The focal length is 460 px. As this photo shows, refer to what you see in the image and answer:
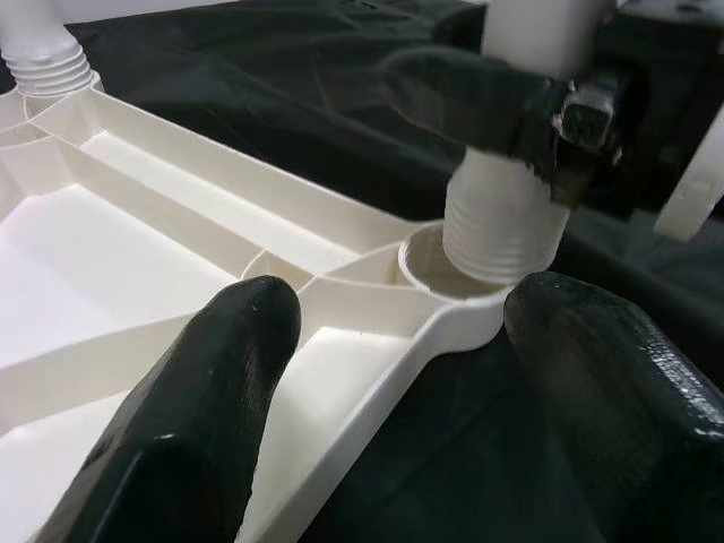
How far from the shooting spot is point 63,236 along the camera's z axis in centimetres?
23.1

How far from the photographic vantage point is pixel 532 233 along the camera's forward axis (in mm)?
162

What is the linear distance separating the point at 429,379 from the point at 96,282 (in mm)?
155

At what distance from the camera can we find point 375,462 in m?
0.157

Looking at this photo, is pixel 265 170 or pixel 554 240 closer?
pixel 554 240

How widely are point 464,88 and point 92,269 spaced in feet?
0.620

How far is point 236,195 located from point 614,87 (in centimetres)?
20.9

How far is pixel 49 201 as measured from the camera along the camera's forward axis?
253mm

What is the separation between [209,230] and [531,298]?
0.554ft

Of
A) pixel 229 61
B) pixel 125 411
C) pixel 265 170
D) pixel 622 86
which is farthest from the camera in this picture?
pixel 229 61

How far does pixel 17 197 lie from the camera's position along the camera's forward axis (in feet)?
0.808

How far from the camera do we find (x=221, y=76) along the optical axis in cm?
35.7

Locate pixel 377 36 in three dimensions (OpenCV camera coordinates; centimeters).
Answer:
(1.1, -22.9, 44.6)

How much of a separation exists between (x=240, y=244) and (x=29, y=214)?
0.131m

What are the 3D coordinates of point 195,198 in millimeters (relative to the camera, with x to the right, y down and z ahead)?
(-99, -41, 263)

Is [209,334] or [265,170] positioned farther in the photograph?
[265,170]

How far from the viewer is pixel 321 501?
0.445 feet

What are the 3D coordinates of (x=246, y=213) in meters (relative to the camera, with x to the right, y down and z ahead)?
(-0.067, -0.032, 0.255)

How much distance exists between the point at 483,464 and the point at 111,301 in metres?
0.165

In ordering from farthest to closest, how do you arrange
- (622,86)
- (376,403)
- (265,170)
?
(265,170), (376,403), (622,86)

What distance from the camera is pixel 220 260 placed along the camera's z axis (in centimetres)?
22.0

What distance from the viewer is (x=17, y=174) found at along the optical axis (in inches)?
9.59

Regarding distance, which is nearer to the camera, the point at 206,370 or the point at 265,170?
the point at 206,370
